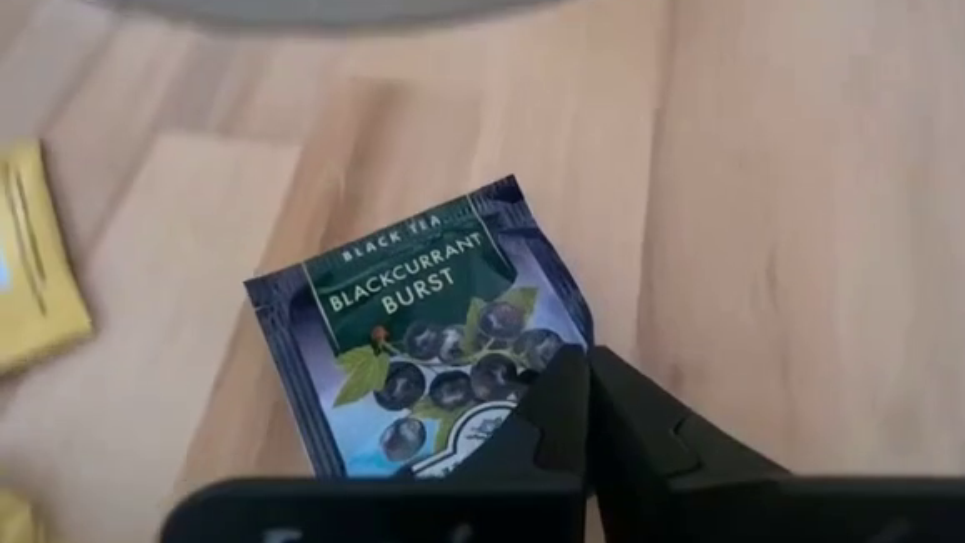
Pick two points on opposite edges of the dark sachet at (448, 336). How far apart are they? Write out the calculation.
True span ~ 6.4 cm
Edges: (290, 400), (575, 286)
Apparent span = sqrt((575 - 290)**2 + (400 - 286)**2) = 307 px
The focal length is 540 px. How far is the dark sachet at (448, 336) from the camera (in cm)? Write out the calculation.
Depth = focal length * true span / apparent span = 540 * 6.4 / 307 = 11.3 cm
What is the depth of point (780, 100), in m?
0.150
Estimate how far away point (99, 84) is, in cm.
15.0
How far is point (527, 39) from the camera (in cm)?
15.8
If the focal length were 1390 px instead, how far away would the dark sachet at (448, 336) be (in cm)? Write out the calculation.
Depth = focal length * true span / apparent span = 1390 * 6.4 / 307 = 29.0 cm
